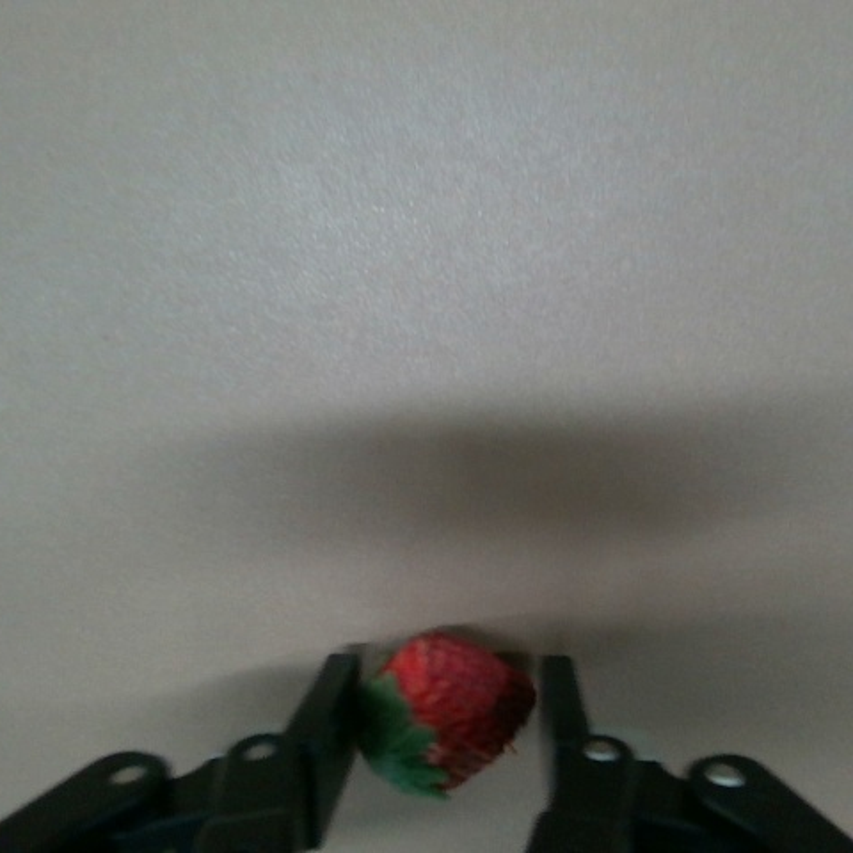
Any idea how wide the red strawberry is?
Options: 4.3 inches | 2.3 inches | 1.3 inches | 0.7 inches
1.3 inches
